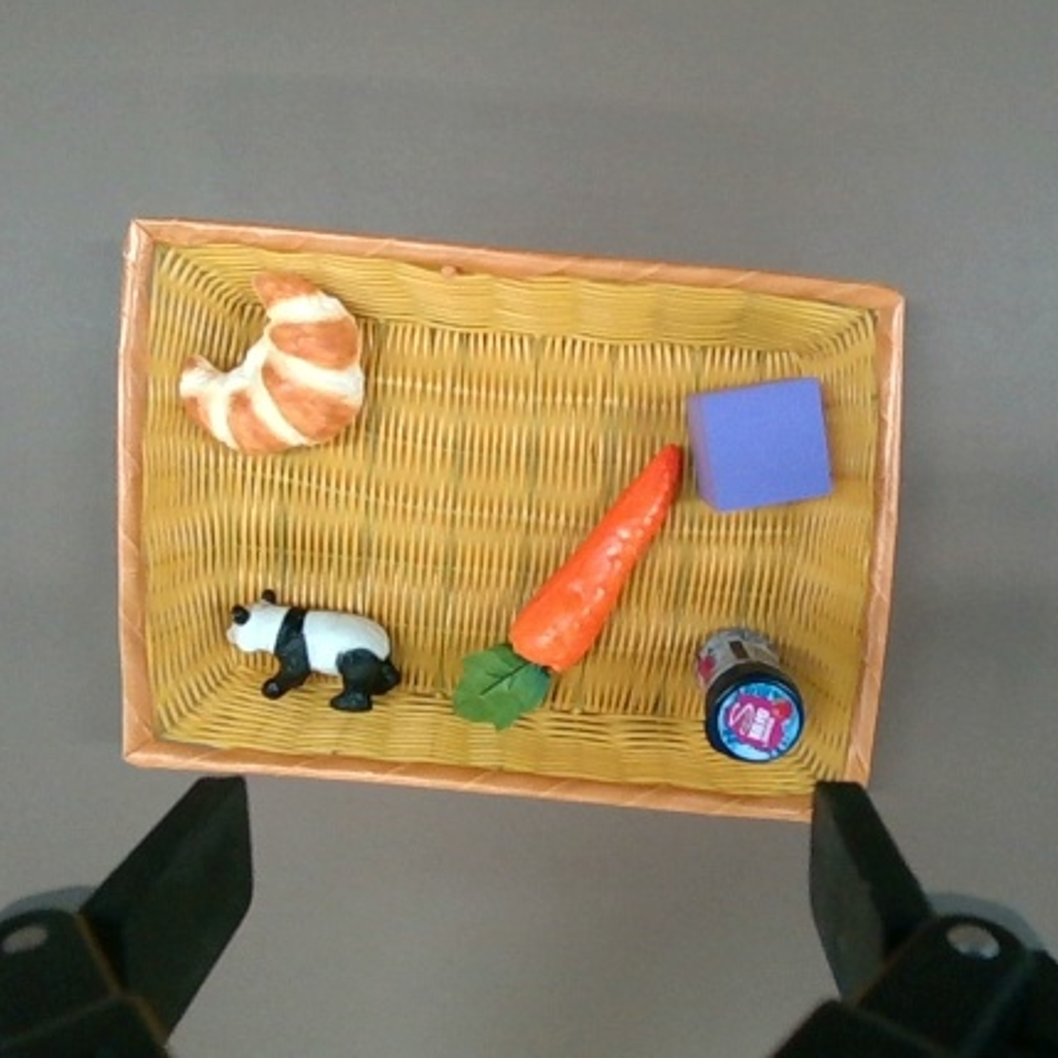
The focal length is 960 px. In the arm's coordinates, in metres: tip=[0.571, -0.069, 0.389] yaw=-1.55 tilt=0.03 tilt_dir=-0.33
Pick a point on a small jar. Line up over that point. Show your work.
Small jar: at (755, 718)
Spot straight below the gripper: (566, 544)
Offset right in the image: about 0.093 m
Offset up in the image: about -0.078 m
Image right, in the arm's axes = (cos(yaw), sin(yaw)) = (cos(-1.55), sin(-1.55)) = (0.021, -1.000)
Image up, in the arm's axes = (-sin(yaw), cos(yaw)) = (1.000, 0.021)
Move = offset right * image right + offset up * image up = 0.093 * (0.021, -1.000) + (-0.078) * (1.000, 0.021) = (-0.076, -0.095) m
Target = tip + move = (0.571, -0.069) + (-0.076, -0.095) = (0.495, -0.164) m
Distance to move = sqrt((-0.076)^2 + (-0.095)^2) = 0.122 m
Lined up to begin with (within 0.02 m)? 0.122 >= 0.02, so no
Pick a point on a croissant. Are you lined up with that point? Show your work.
Croissant: at (294, 390)
Spot straight below the gripper: (566, 544)
Offset right in the image: about -0.138 m
Offset up in the image: about 0.089 m
Image right, in the arm's axes = (cos(yaw), sin(yaw)) = (cos(-1.55), sin(-1.55)) = (0.021, -1.000)
Image up, in the arm's axes = (-sin(yaw), cos(yaw)) = (1.000, 0.021)
Move = offset right * image right + offset up * image up = -0.138 * (0.021, -1.000) + 0.089 * (1.000, 0.021) = (0.086, 0.140) m
Target = tip + move = (0.571, -0.069) + (0.086, 0.140) = (0.657, 0.071) m
Distance to move = sqrt(0.086^2 + 0.140^2) = 0.164 m
Lined up (within 0.02 m)? 0.164 >= 0.02, so no
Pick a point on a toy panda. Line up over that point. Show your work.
Toy panda: at (311, 639)
Spot straight below the gripper: (566, 544)
Offset right in the image: about -0.141 m
Offset up in the image: about -0.047 m
Image right, in the arm's axes = (cos(yaw), sin(yaw)) = (cos(-1.55), sin(-1.55)) = (0.021, -1.000)
Image up, in the arm's axes = (-sin(yaw), cos(yaw)) = (1.000, 0.021)
Move = offset right * image right + offset up * image up = -0.141 * (0.021, -1.000) + (-0.047) * (1.000, 0.021) = (-0.050, 0.140) m
Target = tip + move = (0.571, -0.069) + (-0.050, 0.140) = (0.521, 0.071) m
Distance to move = sqrt((-0.050)^2 + 0.140^2) = 0.149 m
Lined up to begin with (within 0.02 m)? 0.149 >= 0.02, so no
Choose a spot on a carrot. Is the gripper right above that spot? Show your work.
Carrot: at (558, 627)
Spot straight below the gripper: (566, 544)
Offset right in the image: about -0.005 m
Offset up in the image: about -0.040 m
Image right, in the arm's axes = (cos(yaw), sin(yaw)) = (cos(-1.55), sin(-1.55)) = (0.021, -1.000)
Image up, in the arm's axes = (-sin(yaw), cos(yaw)) = (1.000, 0.021)
Move = offset right * image right + offset up * image up = -0.005 * (0.021, -1.000) + (-0.040) * (1.000, 0.021) = (-0.040, 0.004) m
Target = tip + move = (0.571, -0.069) + (-0.040, 0.004) = (0.531, -0.065) m
Distance to move = sqrt((-0.040)^2 + 0.004^2) = 0.040 m
Lined up (within 0.02 m)? 0.040 >= 0.02, so no
